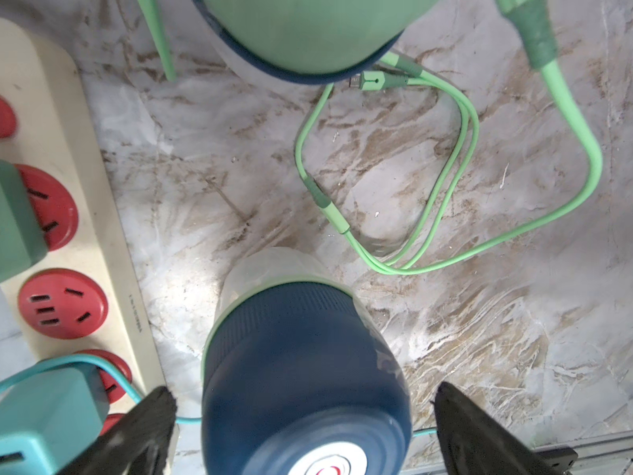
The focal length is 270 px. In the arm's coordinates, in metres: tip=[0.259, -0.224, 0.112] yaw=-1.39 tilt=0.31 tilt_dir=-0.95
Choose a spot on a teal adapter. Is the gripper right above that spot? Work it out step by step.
Teal adapter: pixel (43, 424)
Going straight down, the gripper lands at: (304, 397)
Offset right in the image ~ -0.095 m
Offset up in the image ~ -0.015 m
Image right, in the arm's axes = (cos(yaw), sin(yaw)) = (cos(-1.39), sin(-1.39)) = (0.180, -0.984)
Image up, in the arm's axes = (-sin(yaw), cos(yaw)) = (0.984, 0.180)
Move = offset right * image right + offset up * image up = -0.095 * (0.180, -0.984) + (-0.015) * (0.984, 0.180) = (-0.032, 0.091) m
Goal = tip + move = (0.259, -0.224) + (-0.032, 0.091) = (0.227, -0.133) m
Length of the move = sqrt((-0.032)**2 + 0.091**2) = 0.096 m
Lined up (within 0.02 m)? 0.096 >= 0.02, so no
